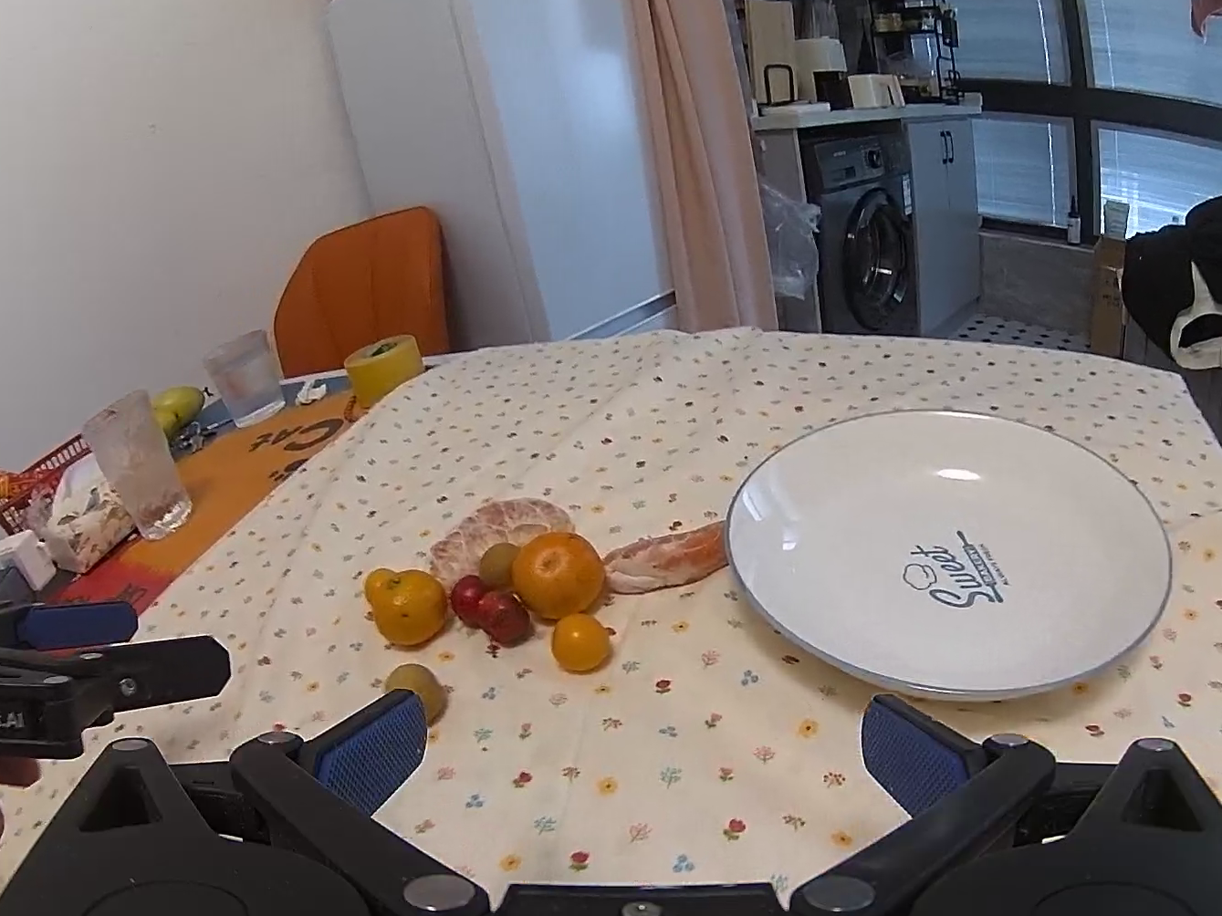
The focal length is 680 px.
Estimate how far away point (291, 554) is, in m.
0.43
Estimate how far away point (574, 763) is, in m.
0.26
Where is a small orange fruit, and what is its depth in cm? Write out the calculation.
Pixel: (578, 641)
Edges: (551, 643), (610, 643)
Size in pixels = 610 − 551 = 59 px
Actual size ≈ 2.6 cm
Distance = focal length × actual size / size in pixels = 680 × 2.6 / 59 = 30.0 cm
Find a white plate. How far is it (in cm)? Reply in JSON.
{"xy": [943, 555], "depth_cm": 30.9}
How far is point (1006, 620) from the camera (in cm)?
26.7
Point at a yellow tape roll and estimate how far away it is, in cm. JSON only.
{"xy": [381, 366], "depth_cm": 63.5}
